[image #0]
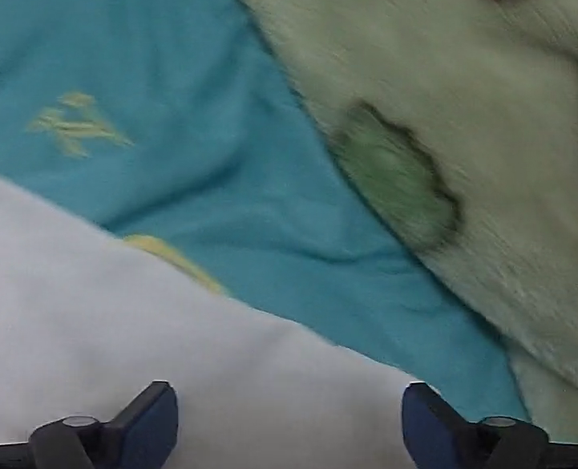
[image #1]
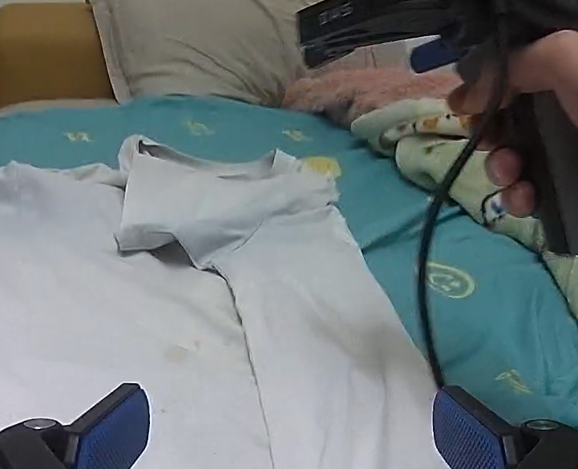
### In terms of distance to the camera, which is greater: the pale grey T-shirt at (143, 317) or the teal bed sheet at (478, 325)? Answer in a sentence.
Between the pale grey T-shirt at (143, 317) and the teal bed sheet at (478, 325), the more distant from the lens is the teal bed sheet.

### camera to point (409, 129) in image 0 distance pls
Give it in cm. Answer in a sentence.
Point (409, 129) in image 0 is at a depth of 25.2 cm.

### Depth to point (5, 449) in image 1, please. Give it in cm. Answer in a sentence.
Along the camera's viewing axis, point (5, 449) in image 1 is 8.5 cm out.

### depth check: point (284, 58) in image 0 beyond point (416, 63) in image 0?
Yes.

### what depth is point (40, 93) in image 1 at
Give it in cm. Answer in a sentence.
The estimated depth of point (40, 93) in image 1 from the camera is 111.1 cm.

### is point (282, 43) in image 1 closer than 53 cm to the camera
No.

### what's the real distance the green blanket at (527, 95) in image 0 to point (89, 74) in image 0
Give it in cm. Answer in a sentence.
The real-world distance between the green blanket at (527, 95) in image 0 and point (89, 74) in image 0 is approximately 20.7 cm.

